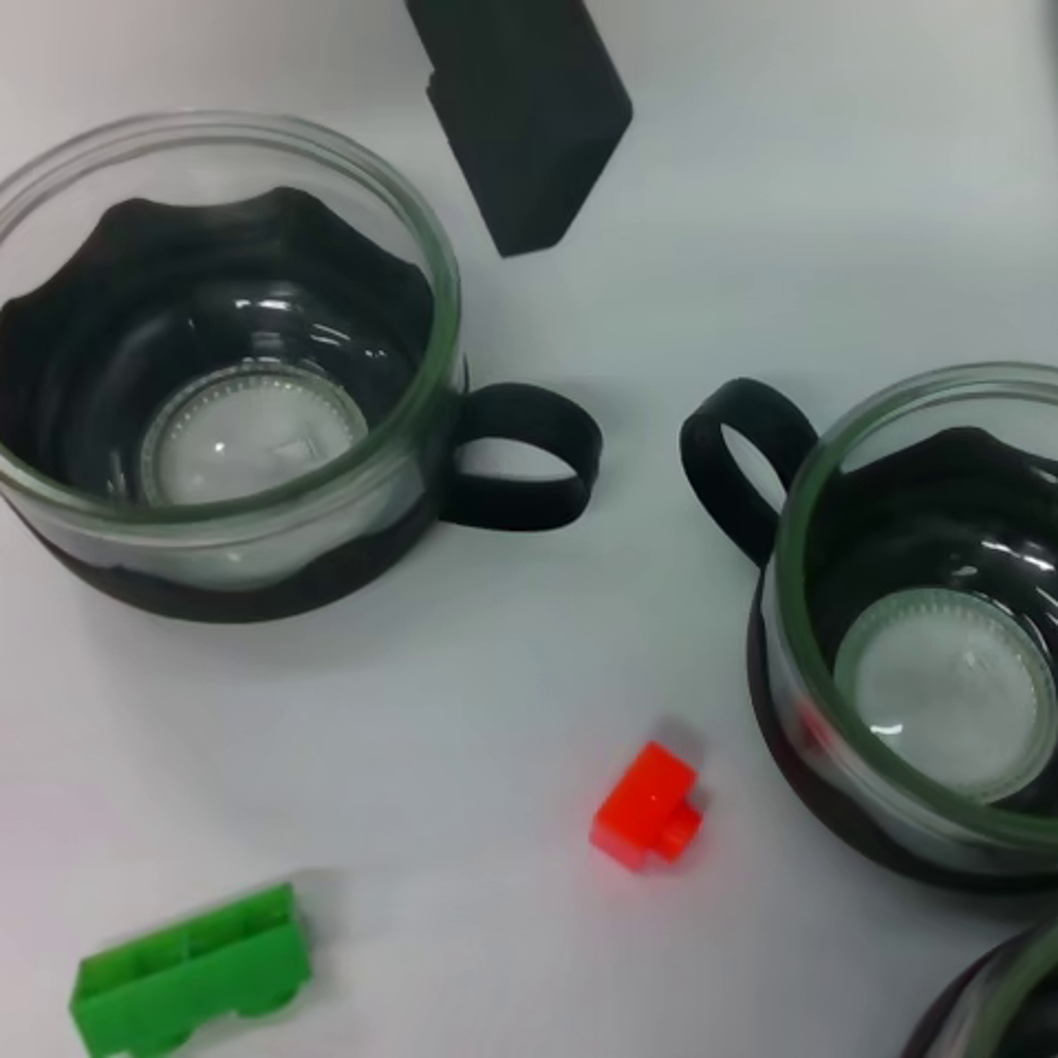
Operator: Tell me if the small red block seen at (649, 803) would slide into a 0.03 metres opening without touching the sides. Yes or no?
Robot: Yes.
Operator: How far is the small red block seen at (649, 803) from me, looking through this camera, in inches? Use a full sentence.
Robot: Seen from the camera, the small red block seen at (649, 803) lies at a depth of 8.1 inches.
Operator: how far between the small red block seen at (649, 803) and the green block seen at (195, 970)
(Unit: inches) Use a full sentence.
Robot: The Euclidean distance from the small red block seen at (649, 803) to the green block seen at (195, 970) measures 2.7 inches.
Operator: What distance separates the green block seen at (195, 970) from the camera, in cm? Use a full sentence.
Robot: In camera coordinates, the green block seen at (195, 970) has a depth of 19.1 centimetres.
